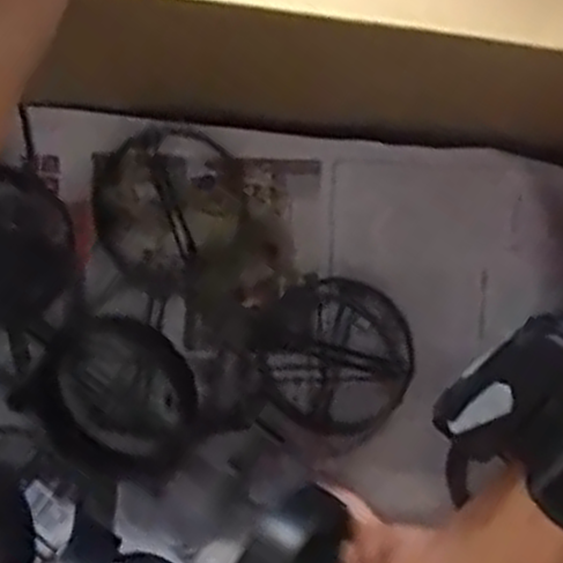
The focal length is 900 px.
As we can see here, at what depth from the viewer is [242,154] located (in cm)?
59.3

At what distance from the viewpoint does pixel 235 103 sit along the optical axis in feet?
1.910

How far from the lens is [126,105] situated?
0.580 m

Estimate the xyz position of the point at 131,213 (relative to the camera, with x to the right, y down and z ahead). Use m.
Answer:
(-0.101, -0.046, 0.595)

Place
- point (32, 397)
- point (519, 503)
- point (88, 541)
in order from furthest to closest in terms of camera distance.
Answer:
point (32, 397), point (88, 541), point (519, 503)

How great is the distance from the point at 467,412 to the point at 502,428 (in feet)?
0.054

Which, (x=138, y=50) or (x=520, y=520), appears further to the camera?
(x=138, y=50)

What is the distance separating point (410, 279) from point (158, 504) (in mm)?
220

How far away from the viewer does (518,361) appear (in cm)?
41.5

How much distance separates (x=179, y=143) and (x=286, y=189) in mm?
77

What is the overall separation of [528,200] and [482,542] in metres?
0.246

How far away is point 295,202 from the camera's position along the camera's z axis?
0.602m

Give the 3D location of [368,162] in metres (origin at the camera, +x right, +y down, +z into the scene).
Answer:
(0.058, -0.080, 0.601)

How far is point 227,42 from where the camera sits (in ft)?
1.850

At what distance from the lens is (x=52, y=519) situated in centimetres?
56.9

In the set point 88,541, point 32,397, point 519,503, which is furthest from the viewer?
point 32,397

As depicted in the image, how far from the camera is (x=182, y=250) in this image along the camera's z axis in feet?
1.966

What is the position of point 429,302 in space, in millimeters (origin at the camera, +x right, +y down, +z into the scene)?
(98, 13, 606)

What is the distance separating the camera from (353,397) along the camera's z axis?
0.593 m

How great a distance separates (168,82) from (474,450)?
0.300 meters

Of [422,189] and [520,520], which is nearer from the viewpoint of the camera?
[520,520]

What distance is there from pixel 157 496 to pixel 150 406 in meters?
0.056

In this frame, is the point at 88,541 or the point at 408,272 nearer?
the point at 88,541
